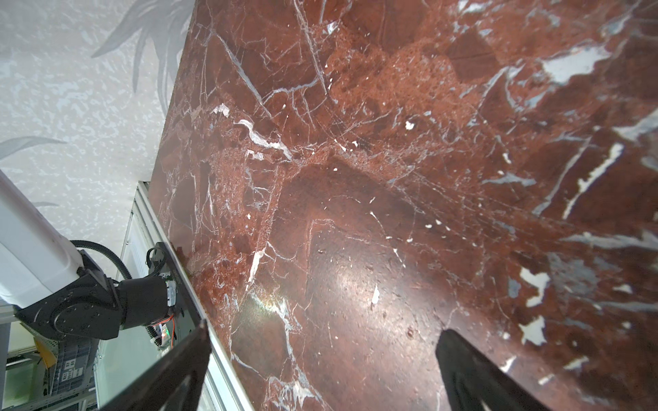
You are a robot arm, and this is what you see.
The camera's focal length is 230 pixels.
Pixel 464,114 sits 13.9 cm from the camera.
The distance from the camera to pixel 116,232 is 56.8 cm.
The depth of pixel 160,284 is 34.0 cm.
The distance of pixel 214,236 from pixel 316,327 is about 19.0 cm.
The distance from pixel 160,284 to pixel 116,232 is 35.4 cm.
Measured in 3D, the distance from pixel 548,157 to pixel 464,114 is 4.6 cm.
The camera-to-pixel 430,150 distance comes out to 15.0 cm.
